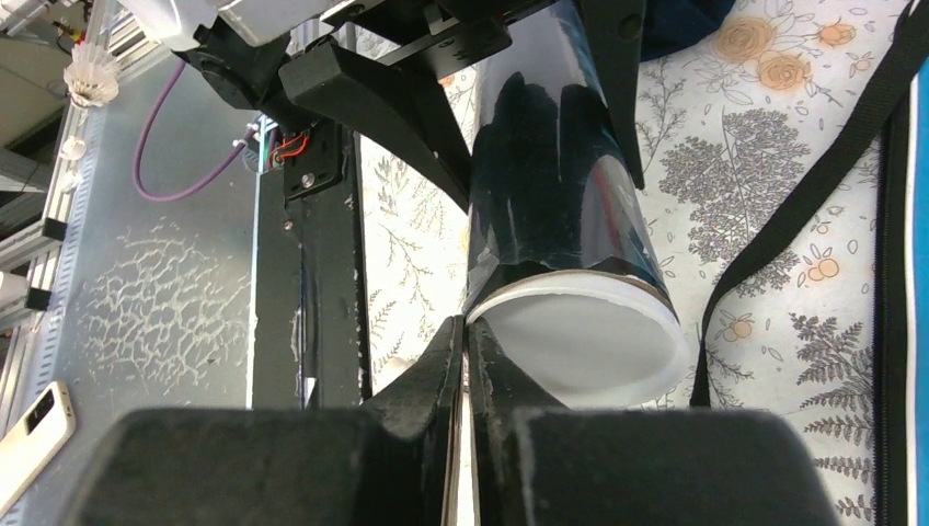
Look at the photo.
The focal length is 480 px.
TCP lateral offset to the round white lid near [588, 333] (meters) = right 0.036
